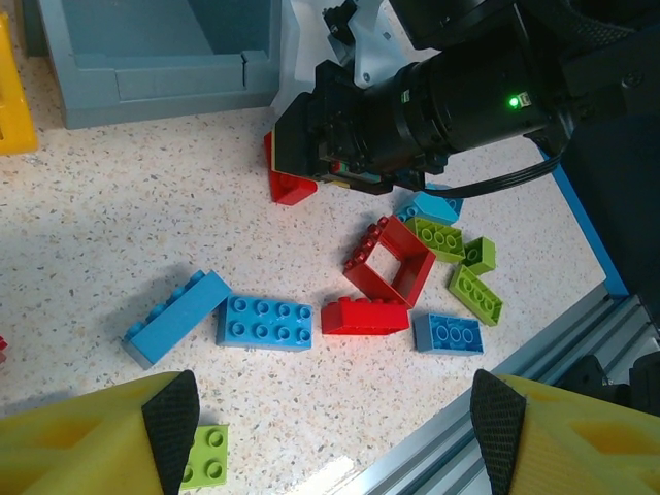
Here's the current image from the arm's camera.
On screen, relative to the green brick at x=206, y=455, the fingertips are higher.
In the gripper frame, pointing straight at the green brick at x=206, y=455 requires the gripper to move down.
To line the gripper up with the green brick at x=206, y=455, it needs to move 7 centimeters left.
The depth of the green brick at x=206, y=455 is 23 centimeters.
